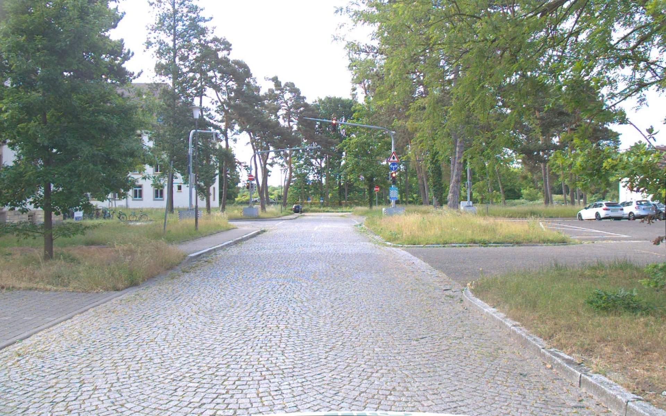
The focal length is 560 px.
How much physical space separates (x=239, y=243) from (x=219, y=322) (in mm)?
15727

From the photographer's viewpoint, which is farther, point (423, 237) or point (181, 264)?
point (423, 237)

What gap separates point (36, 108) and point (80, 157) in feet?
7.17

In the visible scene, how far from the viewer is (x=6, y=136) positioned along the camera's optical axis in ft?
44.9

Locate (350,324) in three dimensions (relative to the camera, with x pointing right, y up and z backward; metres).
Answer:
(0.15, -1.44, -7.04)

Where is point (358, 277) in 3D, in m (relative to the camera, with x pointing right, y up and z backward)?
(0.41, -1.43, -11.49)

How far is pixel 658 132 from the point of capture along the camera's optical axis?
6.10 m

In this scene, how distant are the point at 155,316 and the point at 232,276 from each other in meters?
4.03

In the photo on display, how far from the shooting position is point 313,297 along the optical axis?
8970mm

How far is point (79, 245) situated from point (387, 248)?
398 inches

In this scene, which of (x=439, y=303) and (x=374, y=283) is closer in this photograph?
(x=439, y=303)

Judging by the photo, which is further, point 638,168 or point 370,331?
point 370,331

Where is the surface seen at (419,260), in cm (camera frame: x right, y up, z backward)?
(220, -146, -1525)

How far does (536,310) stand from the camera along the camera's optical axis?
23.2 ft

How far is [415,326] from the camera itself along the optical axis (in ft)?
23.1

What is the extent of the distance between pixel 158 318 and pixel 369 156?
6279 centimetres

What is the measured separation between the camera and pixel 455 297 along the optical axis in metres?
9.52

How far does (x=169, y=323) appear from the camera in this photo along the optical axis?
7207 millimetres

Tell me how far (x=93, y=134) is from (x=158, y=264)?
3.90 m

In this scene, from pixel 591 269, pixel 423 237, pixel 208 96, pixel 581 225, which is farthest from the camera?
pixel 208 96

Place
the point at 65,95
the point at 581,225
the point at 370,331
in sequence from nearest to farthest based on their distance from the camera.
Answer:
the point at 370,331, the point at 65,95, the point at 581,225

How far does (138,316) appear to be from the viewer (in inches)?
310

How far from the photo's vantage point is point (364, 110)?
68.5 m
